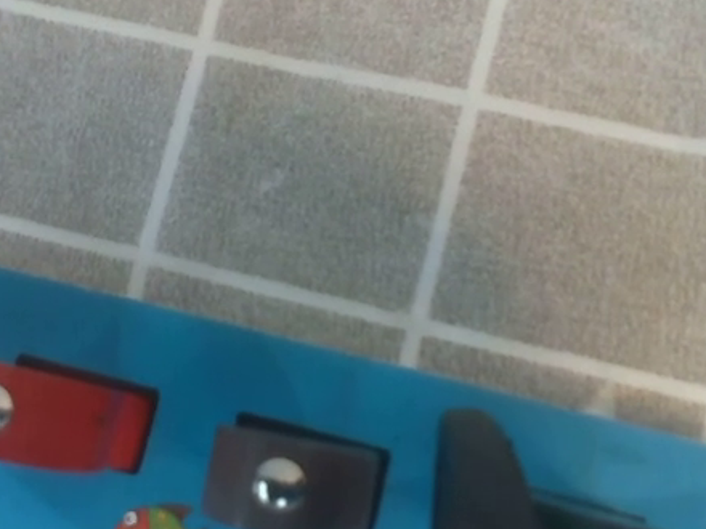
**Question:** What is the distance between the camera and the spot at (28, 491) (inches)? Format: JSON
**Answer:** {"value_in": 6.3}

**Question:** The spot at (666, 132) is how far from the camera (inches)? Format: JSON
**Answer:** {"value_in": 6.8}

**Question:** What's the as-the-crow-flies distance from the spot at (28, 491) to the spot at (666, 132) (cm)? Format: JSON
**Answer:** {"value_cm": 12.5}

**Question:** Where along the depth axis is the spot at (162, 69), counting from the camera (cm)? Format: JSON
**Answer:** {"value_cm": 17.9}

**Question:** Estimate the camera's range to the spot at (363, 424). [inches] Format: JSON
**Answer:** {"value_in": 6.3}

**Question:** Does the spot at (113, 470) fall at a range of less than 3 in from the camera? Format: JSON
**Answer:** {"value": false}

